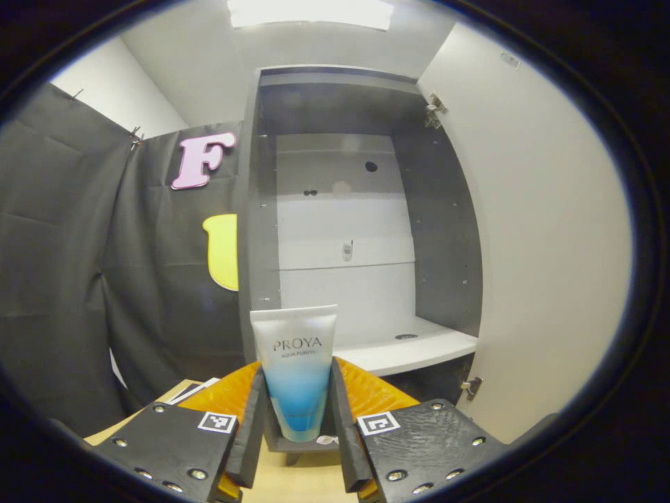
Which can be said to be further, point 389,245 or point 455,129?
point 389,245

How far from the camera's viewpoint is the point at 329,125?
1.883 ft

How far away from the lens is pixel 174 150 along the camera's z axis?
31.86 inches

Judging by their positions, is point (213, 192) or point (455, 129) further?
point (213, 192)

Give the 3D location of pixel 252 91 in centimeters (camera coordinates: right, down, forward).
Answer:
(-13.9, -35.5, 30.4)

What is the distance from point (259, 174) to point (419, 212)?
1.354 feet

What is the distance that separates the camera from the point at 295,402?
0.345 feet

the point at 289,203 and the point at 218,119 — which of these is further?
the point at 218,119

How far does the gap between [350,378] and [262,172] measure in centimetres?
39.8

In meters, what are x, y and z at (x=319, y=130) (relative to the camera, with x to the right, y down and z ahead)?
(-0.033, -0.427, 0.603)

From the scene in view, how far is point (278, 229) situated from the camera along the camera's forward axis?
574 millimetres

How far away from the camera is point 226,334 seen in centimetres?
70.7

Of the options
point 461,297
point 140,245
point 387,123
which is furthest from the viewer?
point 140,245

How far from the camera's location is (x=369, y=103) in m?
0.446

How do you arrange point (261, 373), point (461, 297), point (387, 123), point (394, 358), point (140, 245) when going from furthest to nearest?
point (140, 245) → point (387, 123) → point (461, 297) → point (394, 358) → point (261, 373)

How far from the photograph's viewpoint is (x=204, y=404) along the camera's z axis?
0.222ft

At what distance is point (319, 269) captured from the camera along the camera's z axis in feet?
1.897

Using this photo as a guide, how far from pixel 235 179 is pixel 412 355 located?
0.936 metres

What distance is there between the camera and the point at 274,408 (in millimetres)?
107

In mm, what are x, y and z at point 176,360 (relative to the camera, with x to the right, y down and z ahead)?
(-636, 527, 651)

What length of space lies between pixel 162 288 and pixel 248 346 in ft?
2.312

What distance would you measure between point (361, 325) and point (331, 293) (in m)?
0.130

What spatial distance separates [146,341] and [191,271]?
0.452 meters
